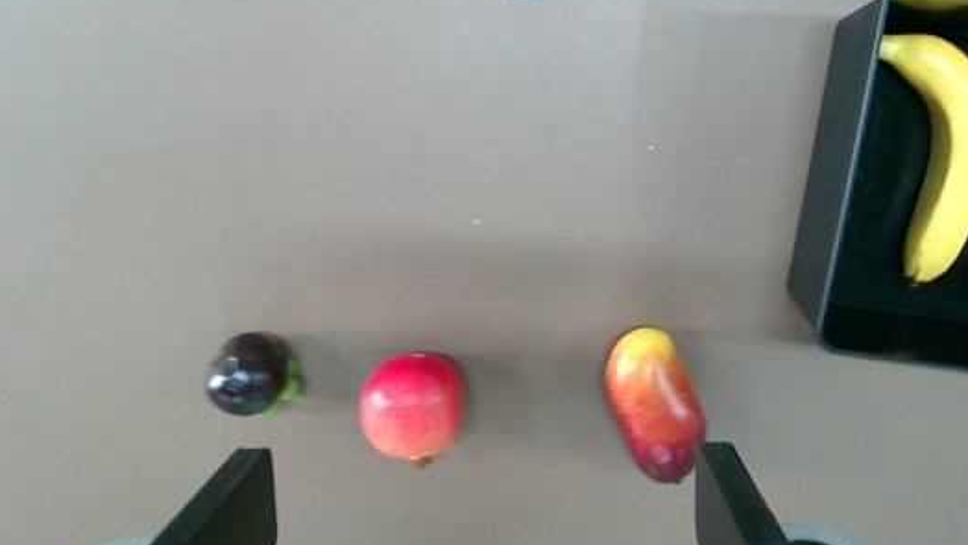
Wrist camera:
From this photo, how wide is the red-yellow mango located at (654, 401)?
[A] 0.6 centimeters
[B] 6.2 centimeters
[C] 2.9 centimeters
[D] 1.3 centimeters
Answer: B
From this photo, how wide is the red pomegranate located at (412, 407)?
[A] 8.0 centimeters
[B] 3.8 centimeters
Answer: A
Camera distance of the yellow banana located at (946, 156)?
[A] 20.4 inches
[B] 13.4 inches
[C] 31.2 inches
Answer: A
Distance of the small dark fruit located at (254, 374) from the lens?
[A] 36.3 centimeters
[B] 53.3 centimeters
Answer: B
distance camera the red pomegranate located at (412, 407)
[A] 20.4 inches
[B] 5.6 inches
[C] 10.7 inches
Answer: A
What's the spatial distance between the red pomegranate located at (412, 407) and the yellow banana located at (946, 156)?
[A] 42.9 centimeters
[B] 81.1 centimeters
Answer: A
